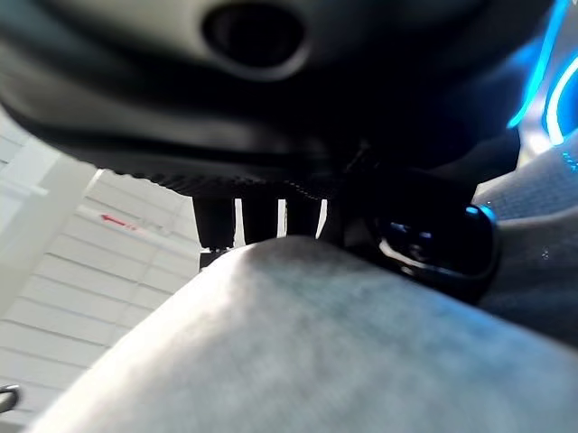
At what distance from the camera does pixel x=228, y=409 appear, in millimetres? approximately 51 mm
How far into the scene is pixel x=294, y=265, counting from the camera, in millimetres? approximately 75 mm
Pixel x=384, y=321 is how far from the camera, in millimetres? approximately 60 mm
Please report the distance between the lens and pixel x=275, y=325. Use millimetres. approximately 62 mm
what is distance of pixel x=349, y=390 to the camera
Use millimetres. approximately 52 mm
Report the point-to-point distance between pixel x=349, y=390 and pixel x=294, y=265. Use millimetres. approximately 33 mm
